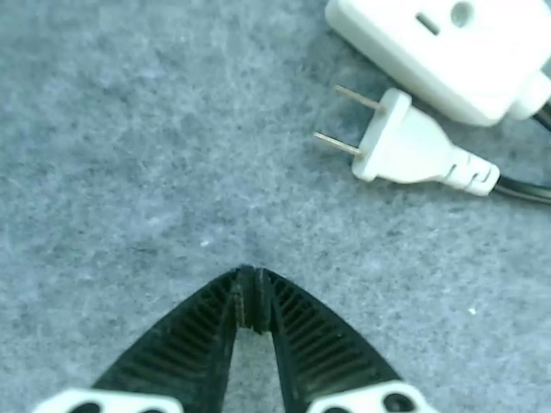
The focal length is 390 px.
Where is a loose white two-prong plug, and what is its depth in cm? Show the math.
Position in the image: (405, 146)
Edges: (403, 182), (412, 106)
Apparent size = √((412 - 403)² + (182 - 106)²) = 77 px
Physical size ≈ 2.0 cm
Depth = focal length × physical size / apparent size = 390 × 2.0 / 77 = 10.1 cm
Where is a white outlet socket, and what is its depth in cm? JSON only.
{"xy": [448, 47], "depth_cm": 8.6}
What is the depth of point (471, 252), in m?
0.121
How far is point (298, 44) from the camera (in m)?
0.104
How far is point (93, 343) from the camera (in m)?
0.126
